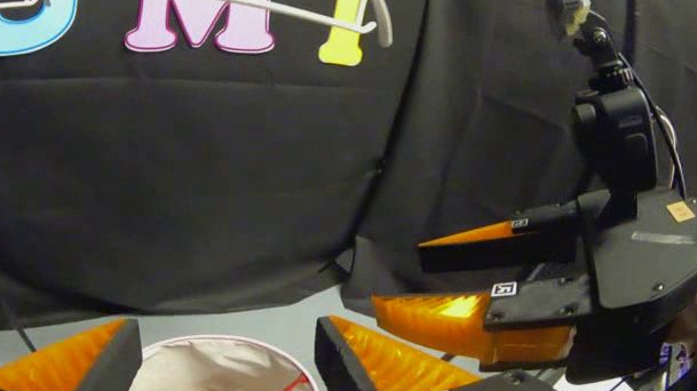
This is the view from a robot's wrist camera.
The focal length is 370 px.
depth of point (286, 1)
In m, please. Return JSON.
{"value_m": 0.769}
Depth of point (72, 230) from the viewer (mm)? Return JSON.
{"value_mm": 734}
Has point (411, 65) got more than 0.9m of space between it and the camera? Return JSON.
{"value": true}
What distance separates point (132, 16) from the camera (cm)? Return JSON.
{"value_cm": 56.6}
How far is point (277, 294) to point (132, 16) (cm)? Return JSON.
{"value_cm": 121.2}
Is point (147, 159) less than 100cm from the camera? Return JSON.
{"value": true}
